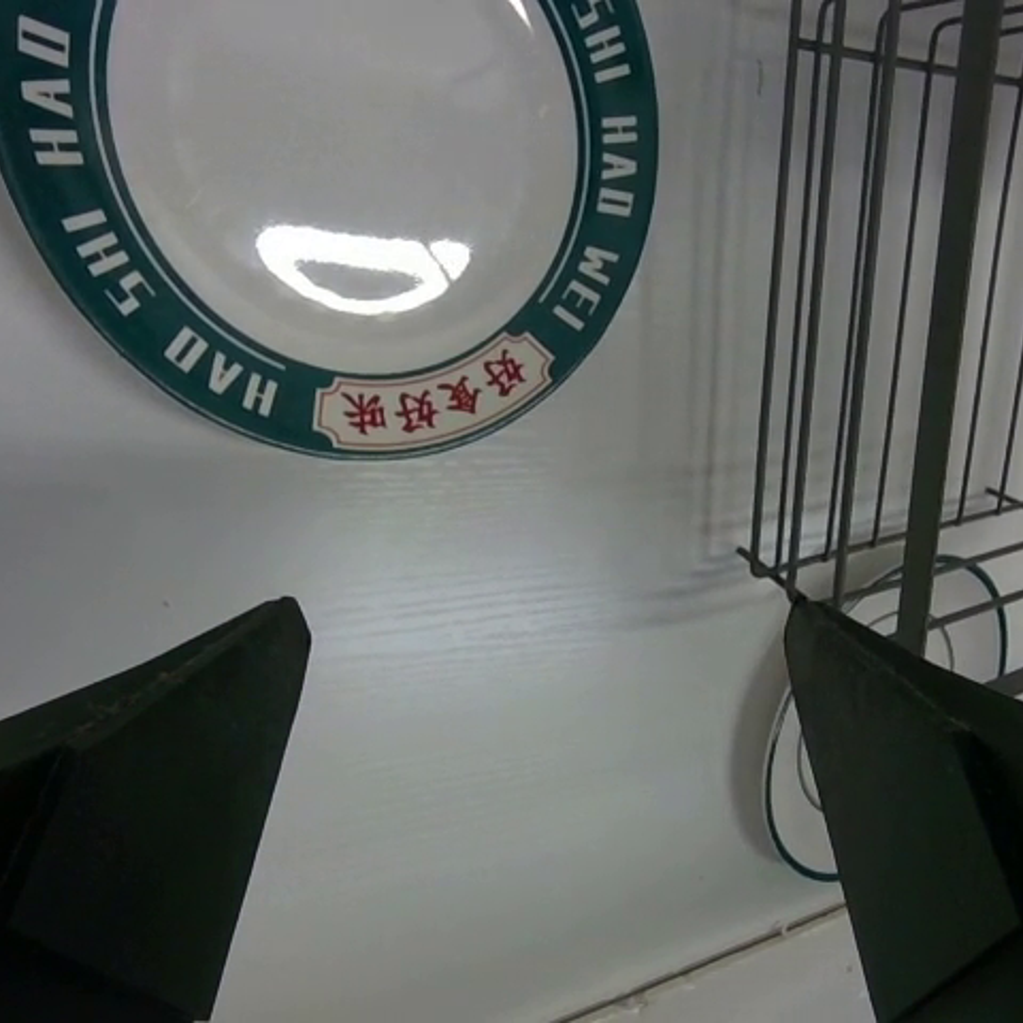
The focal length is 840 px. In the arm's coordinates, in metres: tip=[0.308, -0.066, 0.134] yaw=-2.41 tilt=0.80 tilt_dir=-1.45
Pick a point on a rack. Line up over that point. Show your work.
Rack: pixel (1004, 297)
Where the gripper would land: (338, 486)
Offset right in the image ≈ 0.326 m
Offset up in the image ≈ 0.058 m
Image right, in the arm's axes = (cos(yaw), sin(yaw)) = (cos(-2.41), sin(-2.41)) = (-0.744, -0.668)
Image up, in the arm's axes = (-sin(yaw), cos(yaw)) = (0.668, -0.744)
Move = offset right × image right + offset up × image up = 0.326 × (-0.744, -0.668) + 0.058 × (0.668, -0.744) = (-0.204, -0.261) m
Goal = tip + move = (0.308, -0.066) + (-0.204, -0.261) = (0.104, -0.327) m
Length of the move = √((-0.204)² + (-0.261)²) = 0.331 m
Lined up already (within 0.02 m)? 0.331 ≥ 0.02, so no
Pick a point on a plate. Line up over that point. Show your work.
Plate: pixel (350, 222)
Where the gripper would land: (338, 486)
Offset right in the image ≈ 0.008 m
Offset up in the image ≈ 0.078 m
Image right, in the arm's axes = (cos(yaw), sin(yaw)) = (cos(-2.41), sin(-2.41)) = (-0.744, -0.668)
Image up, in the arm's axes = (-sin(yaw), cos(yaw)) = (0.668, -0.744)
Move = offset right × image right + offset up × image up = 0.008 × (-0.744, -0.668) + 0.078 × (0.668, -0.744) = (0.046, -0.063) m
Goal = tip + move = (0.308, -0.066) + (0.046, -0.063) = (0.354, -0.129) m
Length of the move = √(0.046² + (-0.063)²) = 0.078 m
Lined up already (within 0.02 m)? 0.078 ≥ 0.02, so no
